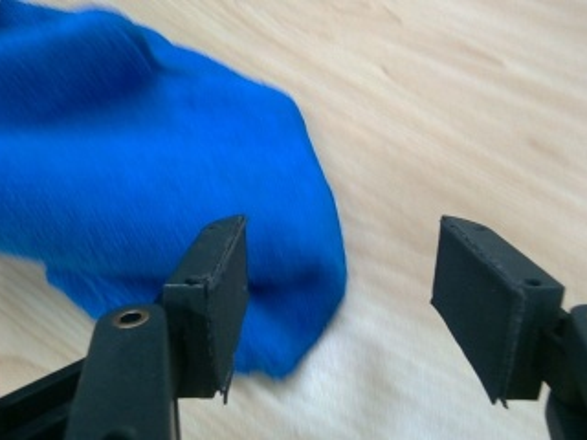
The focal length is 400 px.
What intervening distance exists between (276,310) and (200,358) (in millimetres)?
80

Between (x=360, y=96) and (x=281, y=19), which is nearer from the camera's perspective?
(x=360, y=96)

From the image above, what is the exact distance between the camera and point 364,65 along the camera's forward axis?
23.5 centimetres

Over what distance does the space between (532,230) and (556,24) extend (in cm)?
17.5

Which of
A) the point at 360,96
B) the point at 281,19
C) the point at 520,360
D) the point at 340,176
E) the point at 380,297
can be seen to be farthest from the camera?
the point at 281,19

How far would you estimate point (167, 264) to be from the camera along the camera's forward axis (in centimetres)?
13.5

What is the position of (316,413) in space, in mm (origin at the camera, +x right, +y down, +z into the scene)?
(8, 66, 136)

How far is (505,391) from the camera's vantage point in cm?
7.2

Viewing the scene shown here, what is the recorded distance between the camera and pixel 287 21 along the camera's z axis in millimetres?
259

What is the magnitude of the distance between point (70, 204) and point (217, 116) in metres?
0.08

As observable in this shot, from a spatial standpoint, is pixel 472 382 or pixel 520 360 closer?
pixel 520 360

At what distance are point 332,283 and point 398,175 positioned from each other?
70 mm

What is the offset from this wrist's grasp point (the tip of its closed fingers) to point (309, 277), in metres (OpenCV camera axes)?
(-0.007, 0.016, 0.040)

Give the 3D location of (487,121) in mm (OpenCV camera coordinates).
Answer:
(104, -53, 211)

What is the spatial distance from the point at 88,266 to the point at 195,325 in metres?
0.09

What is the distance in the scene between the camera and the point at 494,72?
0.765 ft

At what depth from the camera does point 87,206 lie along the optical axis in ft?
0.45

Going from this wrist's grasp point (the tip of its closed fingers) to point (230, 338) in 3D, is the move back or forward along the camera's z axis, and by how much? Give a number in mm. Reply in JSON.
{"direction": "back", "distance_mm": 30}

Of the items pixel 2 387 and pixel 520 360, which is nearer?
pixel 520 360

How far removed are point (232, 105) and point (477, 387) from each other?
0.516 feet

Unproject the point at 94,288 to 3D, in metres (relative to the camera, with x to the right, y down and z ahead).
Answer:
(-0.075, 0.026, 0.152)

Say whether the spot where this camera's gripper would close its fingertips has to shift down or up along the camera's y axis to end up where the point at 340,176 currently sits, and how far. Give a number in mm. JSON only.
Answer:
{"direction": "up", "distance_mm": 27}

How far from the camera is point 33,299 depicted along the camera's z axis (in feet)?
0.52

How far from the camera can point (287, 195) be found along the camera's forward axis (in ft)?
0.54

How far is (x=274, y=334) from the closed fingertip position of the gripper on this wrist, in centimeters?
5.2

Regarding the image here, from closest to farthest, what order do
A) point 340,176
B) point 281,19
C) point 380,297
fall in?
point 380,297
point 340,176
point 281,19

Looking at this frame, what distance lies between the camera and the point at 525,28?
0.26 meters
